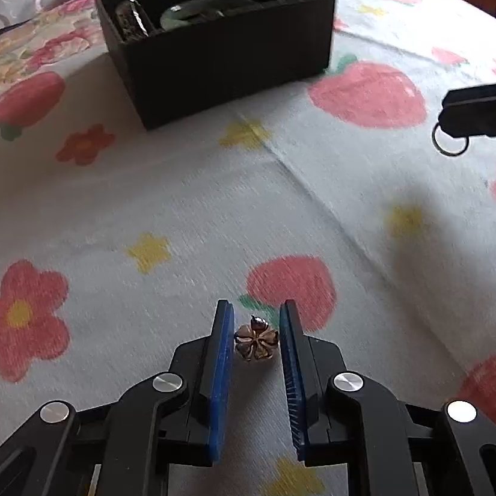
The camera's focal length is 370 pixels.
Input: How far into the scene is the black box, counting from the camera?
Options: 46.3 centimetres | 28.7 centimetres | 17.8 centimetres | 74.6 centimetres
Output: 17.8 centimetres
Input: How much jaw opening does the small brown flower-shaped charm require, in centimetres?
Output: 1.5 centimetres
Input: How far apart are the small brown flower-shaped charm @ (256, 341) and the black box @ (179, 72) in real space, point to point?
Options: 6.9 centimetres | 3.5 centimetres | 13.6 centimetres
Output: 13.6 centimetres
